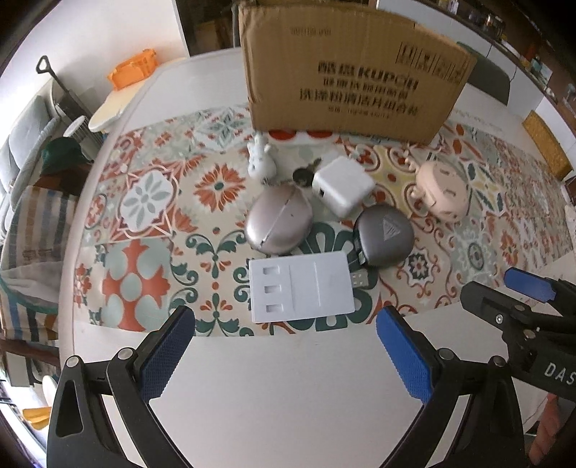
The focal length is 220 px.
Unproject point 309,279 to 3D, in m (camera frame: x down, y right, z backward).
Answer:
(0.025, 0.017, -0.159)

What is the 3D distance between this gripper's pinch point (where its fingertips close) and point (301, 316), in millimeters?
28

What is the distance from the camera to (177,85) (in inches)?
11.89

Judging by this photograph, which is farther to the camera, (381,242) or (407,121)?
(407,121)

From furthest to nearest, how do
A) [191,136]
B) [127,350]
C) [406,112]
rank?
[191,136]
[406,112]
[127,350]

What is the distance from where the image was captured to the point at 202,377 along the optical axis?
0.486 ft

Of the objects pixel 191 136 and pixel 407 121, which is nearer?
pixel 407 121

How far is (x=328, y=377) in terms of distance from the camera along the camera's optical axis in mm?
149

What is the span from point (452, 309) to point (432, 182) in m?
0.123

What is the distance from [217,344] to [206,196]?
13.8cm

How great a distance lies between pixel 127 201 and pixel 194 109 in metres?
0.168

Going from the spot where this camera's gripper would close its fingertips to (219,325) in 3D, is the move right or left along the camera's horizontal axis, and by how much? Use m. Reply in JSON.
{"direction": "left", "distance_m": 0.053}

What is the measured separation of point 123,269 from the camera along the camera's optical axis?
17.9cm

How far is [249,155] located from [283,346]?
0.626 feet

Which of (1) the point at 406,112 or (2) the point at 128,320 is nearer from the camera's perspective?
(2) the point at 128,320

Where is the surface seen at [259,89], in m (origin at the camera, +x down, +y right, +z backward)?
(-0.147, -0.025, -0.172)

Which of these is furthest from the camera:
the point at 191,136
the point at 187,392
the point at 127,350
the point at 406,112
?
the point at 191,136

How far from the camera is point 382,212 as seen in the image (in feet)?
0.547

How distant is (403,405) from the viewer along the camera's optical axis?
13.5cm

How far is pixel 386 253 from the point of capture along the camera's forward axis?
0.518 ft

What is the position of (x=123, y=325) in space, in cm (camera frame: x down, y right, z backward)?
(7.7, -15.5, -15.9)

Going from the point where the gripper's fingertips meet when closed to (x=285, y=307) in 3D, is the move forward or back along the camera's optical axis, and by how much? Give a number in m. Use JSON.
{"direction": "forward", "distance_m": 0.022}

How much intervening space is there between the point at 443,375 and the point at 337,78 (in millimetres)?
224

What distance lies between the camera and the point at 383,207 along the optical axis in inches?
6.67

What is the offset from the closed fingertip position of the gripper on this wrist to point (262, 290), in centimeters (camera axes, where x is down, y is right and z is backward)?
(-0.2, -1.6, -2.6)

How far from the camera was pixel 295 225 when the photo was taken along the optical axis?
16.5cm

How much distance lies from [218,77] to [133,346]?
1.387ft
